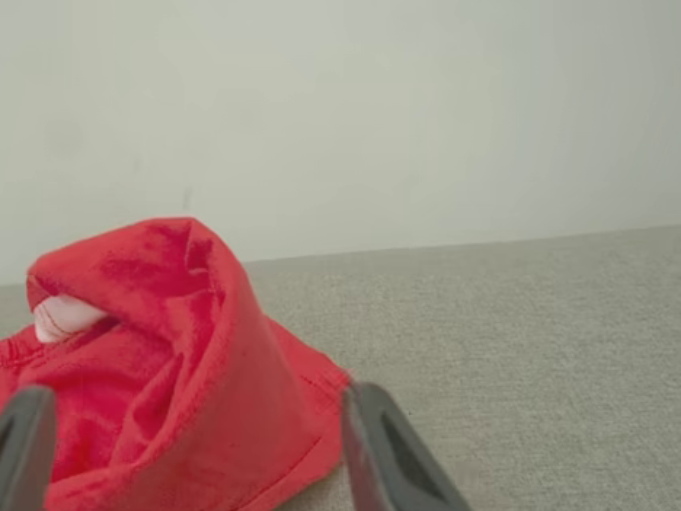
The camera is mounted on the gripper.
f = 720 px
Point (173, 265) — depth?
22.9 centimetres
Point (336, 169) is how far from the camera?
62.9 centimetres
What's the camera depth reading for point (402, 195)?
63.9 centimetres
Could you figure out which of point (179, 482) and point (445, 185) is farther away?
point (445, 185)
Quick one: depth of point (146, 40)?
58.7 centimetres
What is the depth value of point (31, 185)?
62.0 centimetres
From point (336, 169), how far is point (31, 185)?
26.6 centimetres
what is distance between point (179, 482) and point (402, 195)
46.7 centimetres
